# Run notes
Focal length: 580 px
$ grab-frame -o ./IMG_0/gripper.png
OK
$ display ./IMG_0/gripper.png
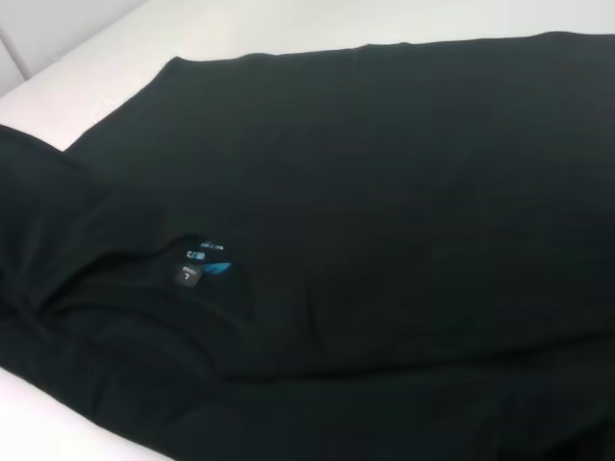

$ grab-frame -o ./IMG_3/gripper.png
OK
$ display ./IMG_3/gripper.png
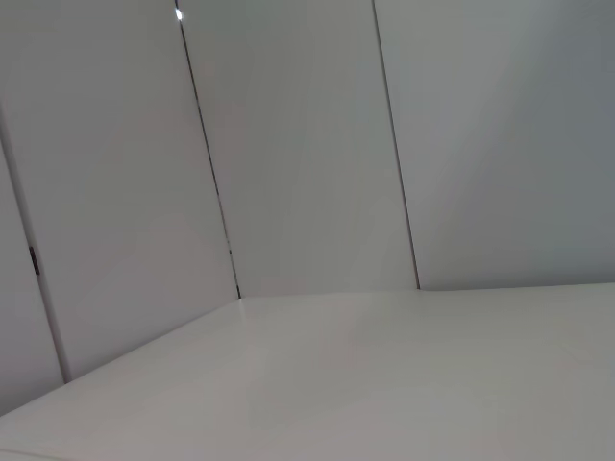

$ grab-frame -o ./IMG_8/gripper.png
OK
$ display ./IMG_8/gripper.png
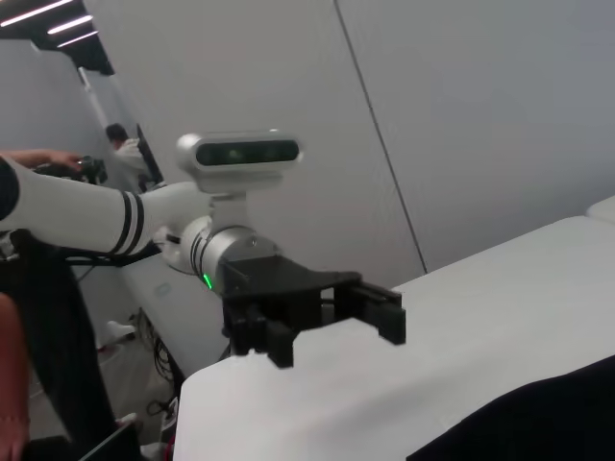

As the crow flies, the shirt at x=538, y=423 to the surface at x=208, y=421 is three hundred fifty millimetres.
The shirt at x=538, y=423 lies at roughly four hundred forty-one millimetres from the camera.
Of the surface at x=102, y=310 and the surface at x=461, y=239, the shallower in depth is the surface at x=461, y=239.
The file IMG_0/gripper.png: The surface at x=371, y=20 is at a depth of six hundred twenty-two millimetres.
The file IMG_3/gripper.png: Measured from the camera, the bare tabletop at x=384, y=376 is six hundred forty-nine millimetres away.
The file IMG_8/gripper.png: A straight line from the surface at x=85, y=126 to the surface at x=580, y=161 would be three thousand one hundred eighty-two millimetres long.
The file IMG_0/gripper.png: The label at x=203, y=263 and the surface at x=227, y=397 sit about one hundred thirteen millimetres from each other.
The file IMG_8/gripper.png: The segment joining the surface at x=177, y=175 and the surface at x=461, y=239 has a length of four hundred sixty-four millimetres.
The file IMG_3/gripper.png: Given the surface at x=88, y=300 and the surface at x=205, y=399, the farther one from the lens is the surface at x=88, y=300.
